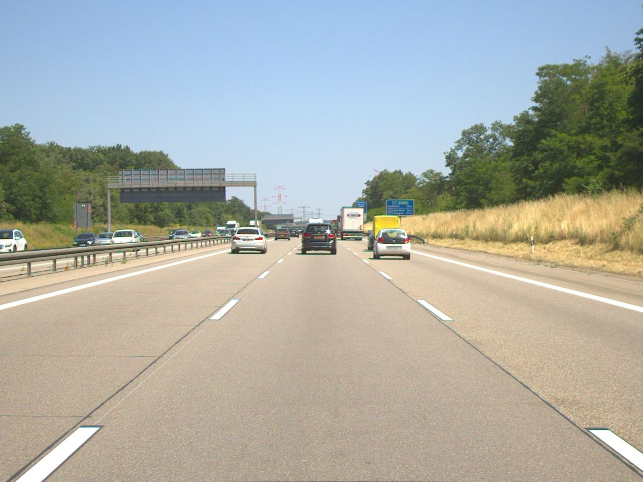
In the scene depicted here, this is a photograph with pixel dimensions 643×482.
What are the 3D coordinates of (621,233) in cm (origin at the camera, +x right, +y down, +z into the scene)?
(1267, -30, 5810)

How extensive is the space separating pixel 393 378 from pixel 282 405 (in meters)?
2.27

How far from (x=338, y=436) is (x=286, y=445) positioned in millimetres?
627

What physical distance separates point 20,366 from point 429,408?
506 centimetres

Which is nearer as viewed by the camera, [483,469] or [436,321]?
[483,469]

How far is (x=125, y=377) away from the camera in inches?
535

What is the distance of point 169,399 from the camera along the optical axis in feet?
39.6

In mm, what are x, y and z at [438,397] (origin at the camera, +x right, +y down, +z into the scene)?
(1039, 1377, 12225)

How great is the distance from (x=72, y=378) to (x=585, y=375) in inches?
203

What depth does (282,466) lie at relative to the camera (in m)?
8.67

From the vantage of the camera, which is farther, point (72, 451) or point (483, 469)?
point (72, 451)

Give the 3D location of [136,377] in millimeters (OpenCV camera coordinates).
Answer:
(-1829, 1337, 13617)

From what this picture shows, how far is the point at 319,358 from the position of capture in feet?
51.3

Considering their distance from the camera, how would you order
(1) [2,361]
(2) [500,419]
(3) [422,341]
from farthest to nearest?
(3) [422,341], (1) [2,361], (2) [500,419]

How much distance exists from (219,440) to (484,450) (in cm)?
187

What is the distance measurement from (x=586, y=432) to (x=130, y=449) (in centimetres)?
336

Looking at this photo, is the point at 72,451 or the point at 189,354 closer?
the point at 72,451

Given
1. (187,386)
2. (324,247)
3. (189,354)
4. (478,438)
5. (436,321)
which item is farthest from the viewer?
(324,247)

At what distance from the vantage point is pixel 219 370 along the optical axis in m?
14.3

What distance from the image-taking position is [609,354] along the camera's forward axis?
16.4 metres

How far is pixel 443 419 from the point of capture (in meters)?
10.9

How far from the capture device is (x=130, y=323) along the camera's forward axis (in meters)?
20.5

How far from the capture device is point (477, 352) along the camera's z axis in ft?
53.7
